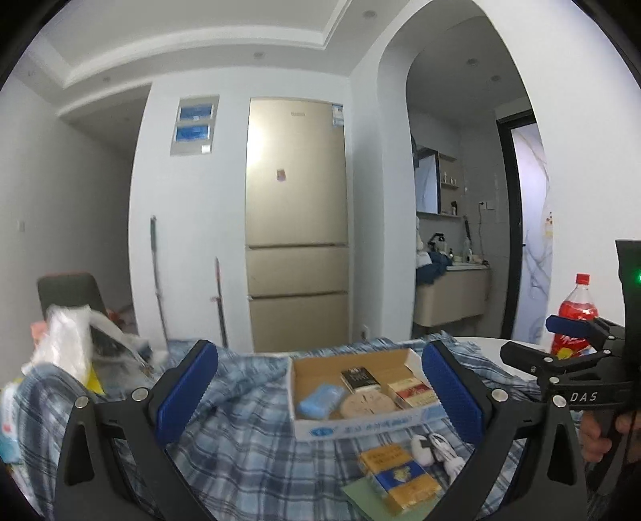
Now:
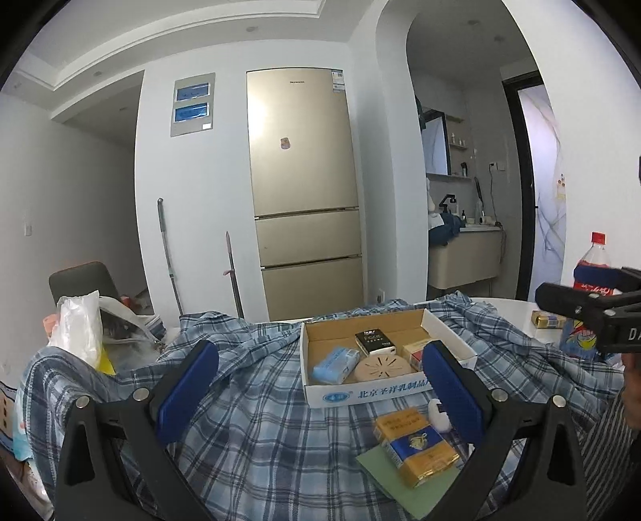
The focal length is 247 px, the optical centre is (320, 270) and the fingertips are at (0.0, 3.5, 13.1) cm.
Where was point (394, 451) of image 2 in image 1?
[378, 482]
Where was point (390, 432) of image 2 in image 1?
[374, 465]
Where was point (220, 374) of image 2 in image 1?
[207, 403]
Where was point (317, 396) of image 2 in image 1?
[304, 430]
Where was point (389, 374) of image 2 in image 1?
[374, 412]
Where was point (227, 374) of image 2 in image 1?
[215, 404]
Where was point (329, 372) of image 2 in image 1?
[315, 407]
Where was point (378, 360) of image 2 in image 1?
[363, 398]
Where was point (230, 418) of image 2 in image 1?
[218, 447]
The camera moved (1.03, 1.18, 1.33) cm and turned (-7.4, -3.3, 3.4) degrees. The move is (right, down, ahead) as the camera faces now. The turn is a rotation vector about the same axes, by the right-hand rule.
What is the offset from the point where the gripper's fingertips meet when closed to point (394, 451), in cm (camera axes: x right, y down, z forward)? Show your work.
In image 1: (378, 482)
Lens distortion: too large to triangulate
Depth ≈ 17.5 cm
Right of the camera ≈ 6.8 cm
Down from the camera ≈ 16.7 cm
Offset = (right, down, depth) - fingertips = (6.8, 16.7, 17.5) - (0.0, 3.5, 13.1) = (6.8, 13.2, 4.4) cm
Is that point where the fingertips would close? no
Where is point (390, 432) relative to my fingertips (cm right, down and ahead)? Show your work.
In image 1: (374, 465)
Lens distortion: too large to triangulate
Depth ≈ 19.4 cm
Right of the camera ≈ 6.7 cm
Down from the camera ≈ 15.7 cm
Offset = (right, down, depth) - fingertips = (6.7, 15.7, 19.4) - (0.0, 3.5, 13.1) = (6.7, 12.2, 6.3) cm
Is that point where the fingertips would close? no
